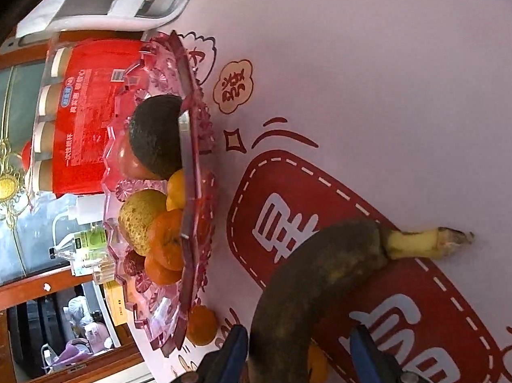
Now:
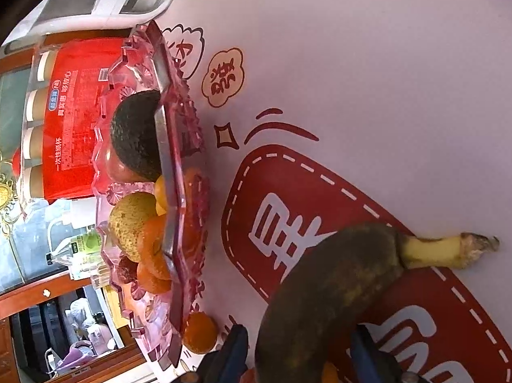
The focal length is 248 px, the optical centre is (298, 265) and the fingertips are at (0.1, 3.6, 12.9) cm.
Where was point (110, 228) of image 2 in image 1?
[119, 222]
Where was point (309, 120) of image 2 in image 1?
[310, 128]
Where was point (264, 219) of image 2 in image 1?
[267, 217]
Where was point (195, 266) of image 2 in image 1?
[203, 255]
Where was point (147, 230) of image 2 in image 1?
[158, 223]
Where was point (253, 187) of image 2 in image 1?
[258, 187]
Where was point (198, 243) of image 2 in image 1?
[207, 235]
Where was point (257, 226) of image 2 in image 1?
[260, 223]
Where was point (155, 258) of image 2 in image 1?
[165, 248]
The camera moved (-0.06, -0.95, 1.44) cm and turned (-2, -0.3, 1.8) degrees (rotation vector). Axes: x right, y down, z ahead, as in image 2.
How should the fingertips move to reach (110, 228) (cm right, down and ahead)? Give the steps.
Same point in image 1: (119, 222)
Lens distortion: too large to triangulate
Estimated depth ≈ 18.0 cm
Right of the camera ≈ -17.6 cm
Down from the camera ≈ -3.5 cm
From the fingertips = (right, down, depth) - fingertips = (-17.6, -3.5, 18.0) - (0.1, 3.6, 12.9) = (-17.7, -7.1, 5.1) cm
Between the fingers? no
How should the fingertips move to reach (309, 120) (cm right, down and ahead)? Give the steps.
Same point in image 1: (310, 128)
Lens distortion: too large to triangulate
Estimated depth ≈ 10.9 cm
Right of the camera ≈ 0.5 cm
Down from the camera ≈ -7.3 cm
From the fingertips = (right, down, depth) - fingertips = (0.5, -7.3, 10.9) - (0.1, 3.6, 12.9) = (0.4, -10.9, -2.0) cm
Between the fingers? no
